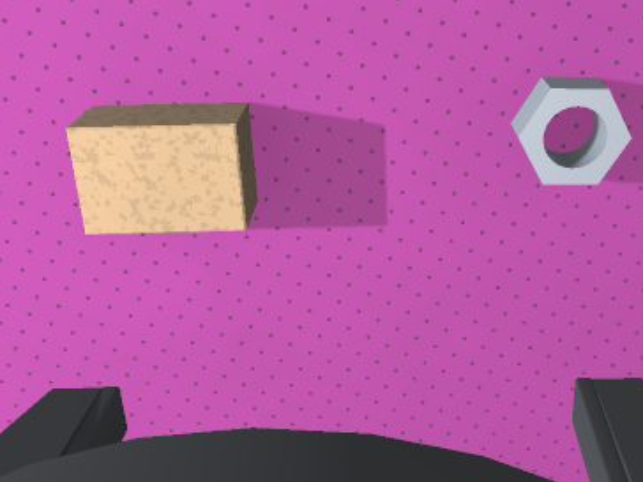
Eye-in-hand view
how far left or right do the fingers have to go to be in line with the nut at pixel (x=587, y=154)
Close to 3.2 inches right.
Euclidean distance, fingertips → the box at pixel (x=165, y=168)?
About 8.2 inches from the box at pixel (x=165, y=168).
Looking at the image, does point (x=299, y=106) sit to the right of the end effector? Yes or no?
No
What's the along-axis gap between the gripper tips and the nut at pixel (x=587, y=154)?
The nut at pixel (x=587, y=154) is 8.5 inches ahead.
